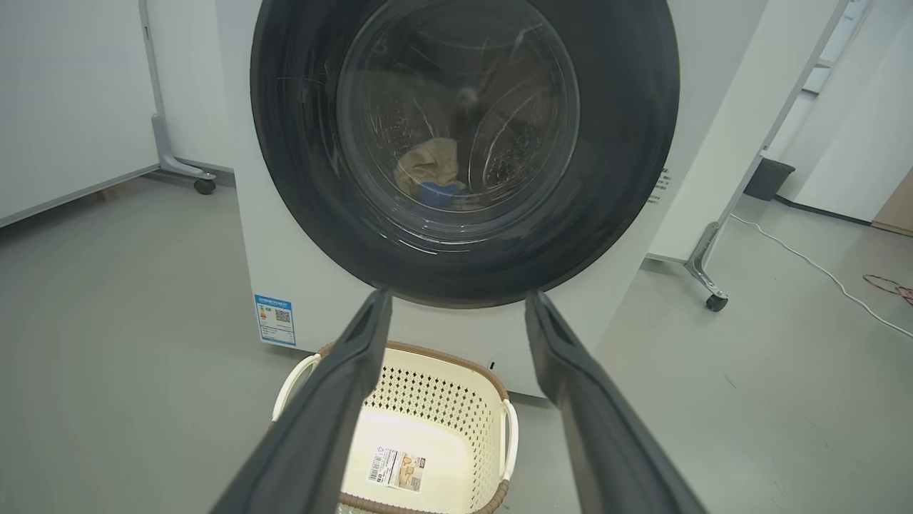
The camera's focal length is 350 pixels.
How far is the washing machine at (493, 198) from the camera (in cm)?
46.8
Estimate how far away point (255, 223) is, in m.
0.509
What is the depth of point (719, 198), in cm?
109.6
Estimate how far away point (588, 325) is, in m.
0.540
